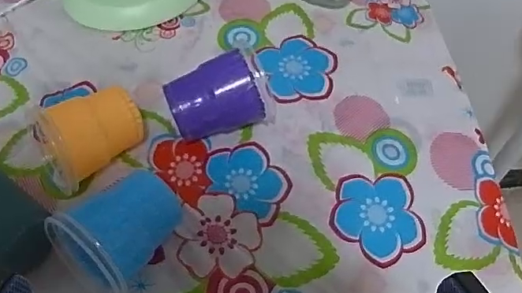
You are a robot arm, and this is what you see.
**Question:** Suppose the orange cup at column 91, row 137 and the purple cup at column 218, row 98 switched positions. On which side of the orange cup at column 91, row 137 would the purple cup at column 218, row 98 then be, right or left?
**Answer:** Left

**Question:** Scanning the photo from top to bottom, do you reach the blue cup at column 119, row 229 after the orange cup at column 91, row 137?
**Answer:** Yes

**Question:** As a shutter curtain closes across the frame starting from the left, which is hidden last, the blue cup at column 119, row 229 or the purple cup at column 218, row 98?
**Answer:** The purple cup

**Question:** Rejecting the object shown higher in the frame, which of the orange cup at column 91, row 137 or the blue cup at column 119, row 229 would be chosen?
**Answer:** The blue cup

